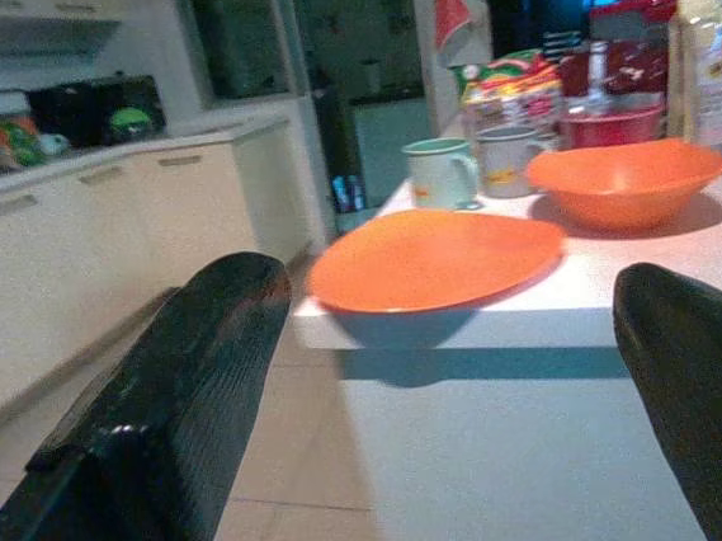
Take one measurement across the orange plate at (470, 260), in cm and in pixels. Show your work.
True span ≈ 22.8 cm
Edges: (316, 260), (562, 260)
Apparent span = 562 − 316 = 246 px
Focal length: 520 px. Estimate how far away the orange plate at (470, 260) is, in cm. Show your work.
Distance from the camera = focal length × true span ÷ apparent span = 520 × 22.8 ÷ 246 = 48.2 cm
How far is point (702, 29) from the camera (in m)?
0.593
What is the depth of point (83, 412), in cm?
5.8
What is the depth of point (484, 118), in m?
0.752
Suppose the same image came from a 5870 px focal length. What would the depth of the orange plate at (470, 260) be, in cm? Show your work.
Distance from the camera = focal length × true span ÷ apparent span = 5870 × 22.8 ÷ 246 = 544.0 cm
